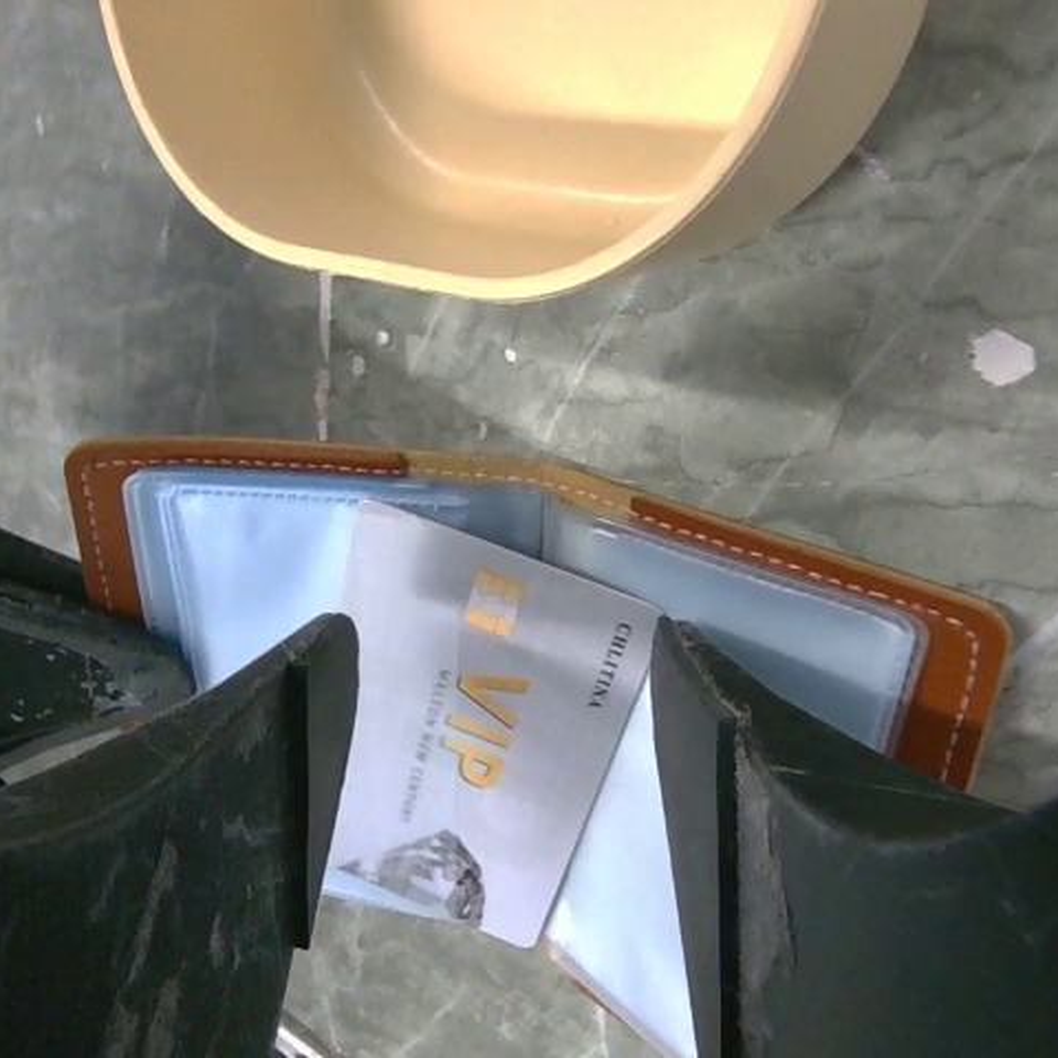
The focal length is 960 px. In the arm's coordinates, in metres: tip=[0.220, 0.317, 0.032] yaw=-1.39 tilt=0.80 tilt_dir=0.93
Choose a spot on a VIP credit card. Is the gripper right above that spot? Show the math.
VIP credit card: at (505, 649)
Going straight down, the gripper lands at: (542, 621)
Gap right in the picture: about -0.006 m
Gap up in the picture: about -0.006 m
Picture right, in the arm's axes = (cos(yaw), sin(yaw)) = (cos(-1.39), sin(-1.39)) = (0.180, -0.984)
Picture up, in the arm's axes = (-sin(yaw), cos(yaw)) = (0.984, 0.180)
Move = gap right * picture right + gap up * picture up = -0.006 * (0.180, -0.984) + (-0.006) * (0.984, 0.180) = (-0.007, 0.005) m
Target = tip + move = (0.220, 0.317) + (-0.007, 0.005) = (0.213, 0.322) m
Length of the move = sqrt((-0.007)^2 + 0.005^2) = 0.009 m
Lined up (within 0.02 m)? 0.009 < 0.02, so yes
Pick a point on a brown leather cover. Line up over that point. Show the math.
Brown leather cover: at (966, 633)
Going straight down, the gripper lands at: (542, 621)
Gap right in the picture: about 0.062 m
Gap up in the picture: about 0.010 m
Picture right, in the arm's axes = (cos(yaw), sin(yaw)) = (cos(-1.39), sin(-1.39)) = (0.180, -0.984)
Picture up, in the arm's axes = (-sin(yaw), cos(yaw)) = (0.984, 0.180)
Move = gap right * picture right + gap up * picture up = 0.062 * (0.180, -0.984) + 0.010 * (0.984, 0.180) = (0.021, -0.059) m
Target = tip + move = (0.220, 0.317) + (0.021, -0.059) = (0.241, 0.258) m
Length of the move = sqrt(0.021^2 + (-0.059)^2) = 0.063 m
Lined up to begin with (within 0.02 m)? 0.063 >= 0.02, so no
